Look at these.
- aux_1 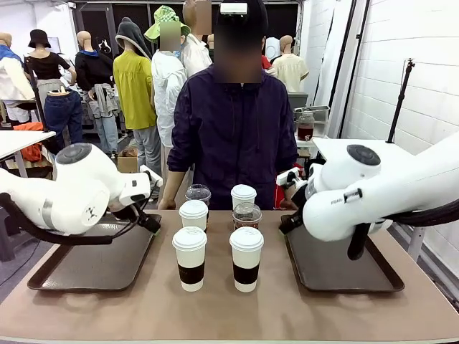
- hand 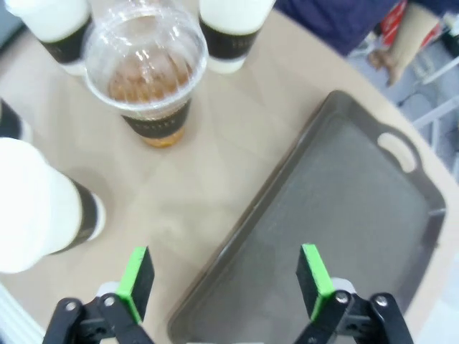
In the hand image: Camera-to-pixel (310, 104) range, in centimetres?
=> 34.3 cm from the camera.
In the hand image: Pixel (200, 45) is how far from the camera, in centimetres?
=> I'd estimate 16.2 cm.
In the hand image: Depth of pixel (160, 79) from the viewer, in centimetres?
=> It's roughly 15.2 cm from the lens.
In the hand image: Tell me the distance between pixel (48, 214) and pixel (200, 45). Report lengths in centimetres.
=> Somewhere around 14.7 cm.
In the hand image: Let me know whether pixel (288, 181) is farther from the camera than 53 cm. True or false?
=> False
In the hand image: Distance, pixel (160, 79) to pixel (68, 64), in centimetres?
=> Just about 21.8 cm.
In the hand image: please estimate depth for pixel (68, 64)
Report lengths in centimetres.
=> About 26.7 cm from the camera.
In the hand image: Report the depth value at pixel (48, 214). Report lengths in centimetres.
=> Estimated at 12.7 cm.
